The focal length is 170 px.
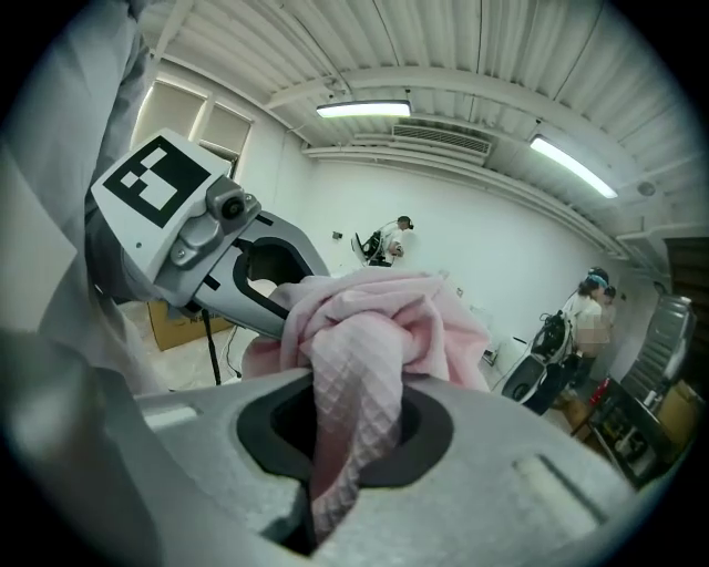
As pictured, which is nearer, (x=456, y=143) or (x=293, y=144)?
(x=456, y=143)

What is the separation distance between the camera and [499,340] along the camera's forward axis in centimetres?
211.9

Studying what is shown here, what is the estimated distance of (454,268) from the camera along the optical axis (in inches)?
92.81

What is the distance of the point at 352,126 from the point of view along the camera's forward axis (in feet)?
7.253

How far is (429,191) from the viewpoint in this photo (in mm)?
2377

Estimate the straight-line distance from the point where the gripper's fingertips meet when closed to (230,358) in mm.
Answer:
1493

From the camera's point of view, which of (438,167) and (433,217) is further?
(433,217)

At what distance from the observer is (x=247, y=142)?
1.972 m

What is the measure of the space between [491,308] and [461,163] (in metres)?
2.168

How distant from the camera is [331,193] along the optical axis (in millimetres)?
3119

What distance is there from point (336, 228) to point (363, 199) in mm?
754

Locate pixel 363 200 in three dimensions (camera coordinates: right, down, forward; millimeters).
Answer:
(237, -1423, 2865)

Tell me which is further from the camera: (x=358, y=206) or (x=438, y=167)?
(x=358, y=206)

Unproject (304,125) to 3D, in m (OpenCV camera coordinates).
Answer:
(-0.798, -2.641, 2.224)

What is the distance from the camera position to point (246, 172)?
216.9 cm

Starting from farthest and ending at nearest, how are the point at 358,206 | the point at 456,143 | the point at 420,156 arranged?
the point at 358,206 > the point at 420,156 > the point at 456,143

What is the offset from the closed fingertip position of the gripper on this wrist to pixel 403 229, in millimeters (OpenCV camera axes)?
(785, -787, 2245)

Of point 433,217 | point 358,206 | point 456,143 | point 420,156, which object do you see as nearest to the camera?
point 456,143

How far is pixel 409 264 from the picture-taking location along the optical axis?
2.660 metres

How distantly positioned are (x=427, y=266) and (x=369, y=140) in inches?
89.15

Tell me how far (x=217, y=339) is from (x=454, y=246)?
317.2cm

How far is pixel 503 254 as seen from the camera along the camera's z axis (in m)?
2.008

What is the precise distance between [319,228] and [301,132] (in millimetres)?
1866

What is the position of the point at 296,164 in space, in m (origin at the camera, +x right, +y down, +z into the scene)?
(-1.071, -2.275, 2.852)

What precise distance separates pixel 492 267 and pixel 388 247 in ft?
5.419

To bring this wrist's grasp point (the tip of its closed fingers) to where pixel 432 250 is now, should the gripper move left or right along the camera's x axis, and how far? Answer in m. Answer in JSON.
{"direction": "right", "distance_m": 1.296}

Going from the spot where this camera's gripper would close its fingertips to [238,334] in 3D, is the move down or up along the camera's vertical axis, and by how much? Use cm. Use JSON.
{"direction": "down", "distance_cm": 47.2}
